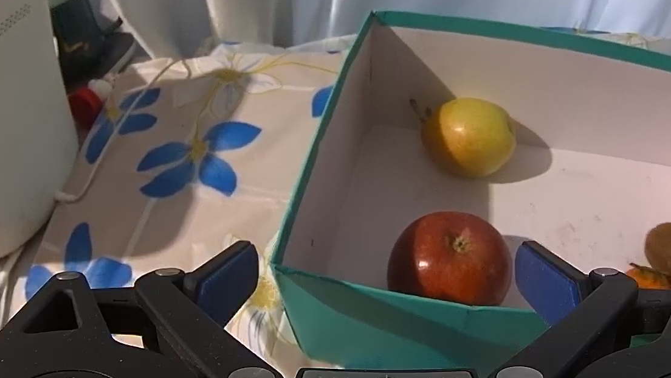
### Suppose another picture is butted against this photo's right edge. Is the red apple nearer that shared border than the opposite edge?
yes

### If the robot collected items in top-down order as shown in the photo, which of the yellow pear or the red apple would be collected later?
the red apple

